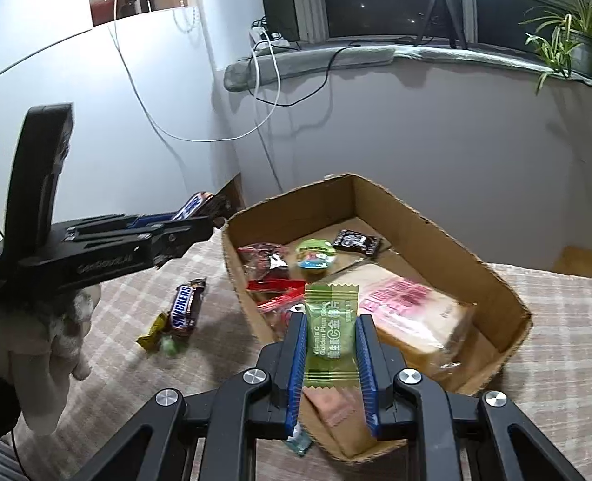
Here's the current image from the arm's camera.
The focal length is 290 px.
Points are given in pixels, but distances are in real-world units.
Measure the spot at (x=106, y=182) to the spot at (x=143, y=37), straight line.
Just about 31.1 cm.
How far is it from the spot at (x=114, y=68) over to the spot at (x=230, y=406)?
60.1 cm or so.
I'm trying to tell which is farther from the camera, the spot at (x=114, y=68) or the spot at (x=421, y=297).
That's the spot at (x=114, y=68).
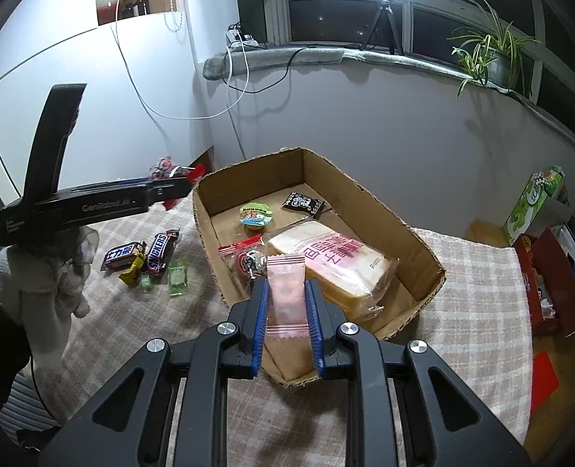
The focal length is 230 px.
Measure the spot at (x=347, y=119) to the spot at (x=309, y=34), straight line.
Just about 89.3 cm.
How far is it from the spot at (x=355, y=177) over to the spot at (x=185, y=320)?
60.4 cm or so.
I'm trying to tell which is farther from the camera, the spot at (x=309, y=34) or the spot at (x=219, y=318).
That's the spot at (x=309, y=34).
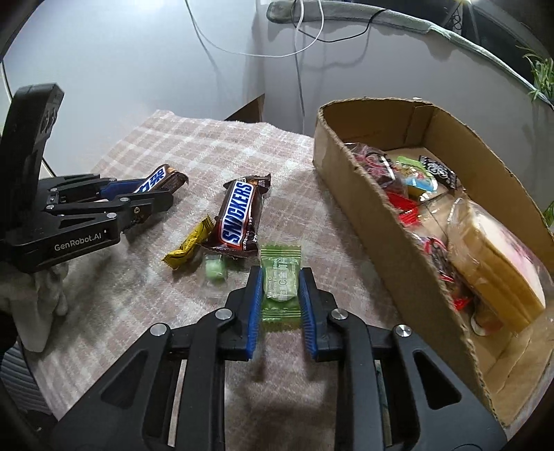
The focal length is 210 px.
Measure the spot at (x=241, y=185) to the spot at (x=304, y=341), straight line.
Just about 11.9 cm.
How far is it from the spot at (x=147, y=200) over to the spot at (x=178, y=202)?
4.0 cm or so.
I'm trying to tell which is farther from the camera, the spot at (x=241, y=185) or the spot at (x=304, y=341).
That's the spot at (x=241, y=185).
